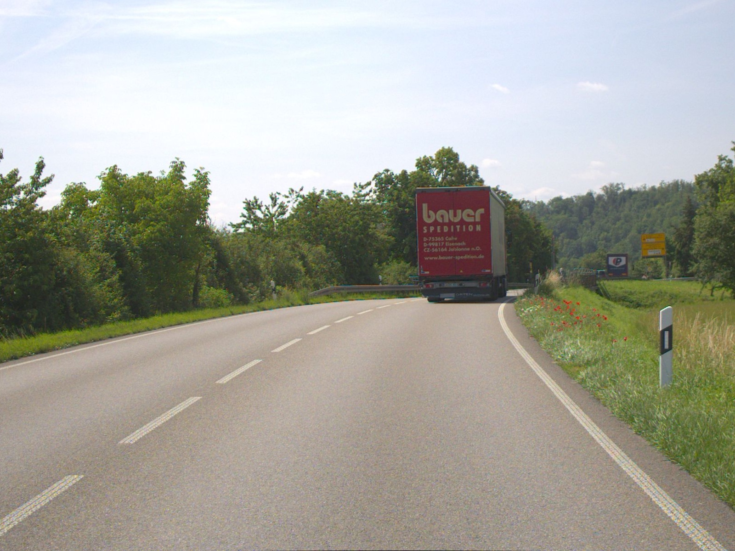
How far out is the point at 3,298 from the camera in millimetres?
37750

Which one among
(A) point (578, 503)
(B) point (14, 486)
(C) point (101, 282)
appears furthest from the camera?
(C) point (101, 282)

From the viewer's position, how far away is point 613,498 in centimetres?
982

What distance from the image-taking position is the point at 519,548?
8139mm

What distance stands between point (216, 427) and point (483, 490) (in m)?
4.14

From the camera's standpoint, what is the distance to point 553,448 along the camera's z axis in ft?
40.3

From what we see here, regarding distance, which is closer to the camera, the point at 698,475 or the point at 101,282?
the point at 698,475

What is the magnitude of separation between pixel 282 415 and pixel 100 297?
27141mm

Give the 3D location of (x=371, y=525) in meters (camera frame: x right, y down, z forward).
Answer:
(0.02, 1.39, 8.82)

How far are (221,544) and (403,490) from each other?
200 centimetres

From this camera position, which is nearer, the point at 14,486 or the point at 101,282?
the point at 14,486

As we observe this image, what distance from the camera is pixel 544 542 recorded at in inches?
327

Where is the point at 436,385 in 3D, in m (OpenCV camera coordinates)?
(0.79, 1.26, 18.12)

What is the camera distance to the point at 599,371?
59.9 feet

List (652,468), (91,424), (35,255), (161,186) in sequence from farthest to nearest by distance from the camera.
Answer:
(161,186)
(35,255)
(91,424)
(652,468)

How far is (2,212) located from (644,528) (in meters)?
29.9

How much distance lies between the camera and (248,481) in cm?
1056

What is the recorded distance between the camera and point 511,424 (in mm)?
13920

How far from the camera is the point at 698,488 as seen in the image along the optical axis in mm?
10255

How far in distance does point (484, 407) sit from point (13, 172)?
25.2m

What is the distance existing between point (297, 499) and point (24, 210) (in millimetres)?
30167

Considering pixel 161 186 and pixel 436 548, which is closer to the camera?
pixel 436 548

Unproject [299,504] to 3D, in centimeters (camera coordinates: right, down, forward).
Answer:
(-41, 137, 950)
